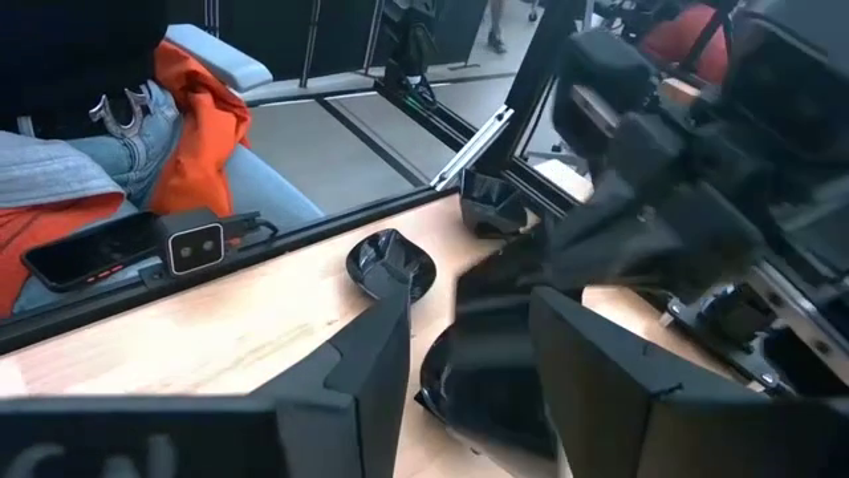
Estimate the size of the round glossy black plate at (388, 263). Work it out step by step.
True span ≈ 8.8 cm
Edges: (363, 240), (419, 297)
Span in pixels = √((419 - 363)² + (297 - 240)²) = 80 px
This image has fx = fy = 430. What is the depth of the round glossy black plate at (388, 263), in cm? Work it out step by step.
Distance from the camera = focal length × true span / span in pixels = 430 × 8.8 / 80 = 47.3 cm
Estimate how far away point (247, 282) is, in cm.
42.5
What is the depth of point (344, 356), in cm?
6.7
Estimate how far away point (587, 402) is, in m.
0.07
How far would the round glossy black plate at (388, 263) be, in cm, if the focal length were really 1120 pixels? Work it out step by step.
Distance from the camera = focal length × true span / span in pixels = 1120 × 8.8 / 80 = 123.2 cm
